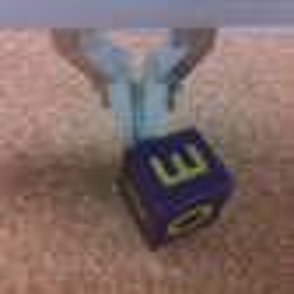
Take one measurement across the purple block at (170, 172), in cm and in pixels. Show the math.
Actual span ≈ 4.4 cm
Endpoints: (156, 141), (195, 226)
Span in pixels = sqrt((195 - 156)^2 + (226 - 141)^2) = 94 px
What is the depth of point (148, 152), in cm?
17.2
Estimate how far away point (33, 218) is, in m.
0.17
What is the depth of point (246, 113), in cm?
23.3
